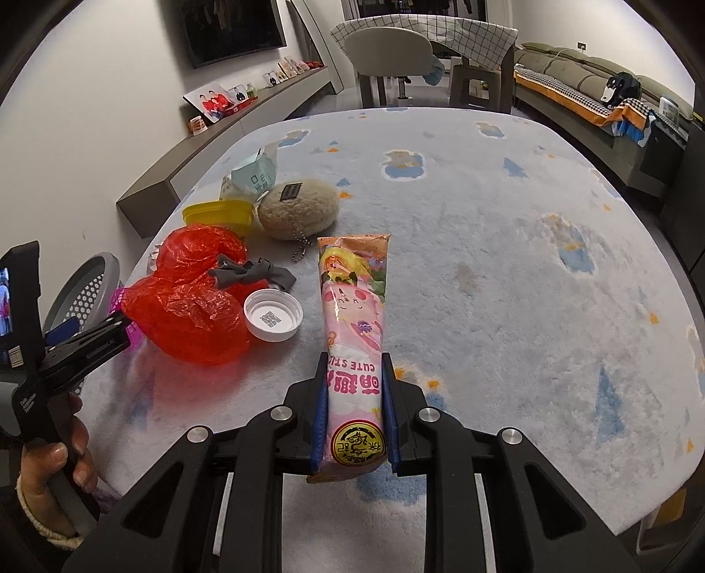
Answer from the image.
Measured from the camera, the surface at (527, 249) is 7.9 inches away.
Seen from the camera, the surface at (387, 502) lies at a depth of 4.5 inches.
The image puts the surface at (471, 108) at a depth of 45.3 inches.
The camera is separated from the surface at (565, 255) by 7.5 inches.
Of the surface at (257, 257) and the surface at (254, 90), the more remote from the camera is the surface at (254, 90).
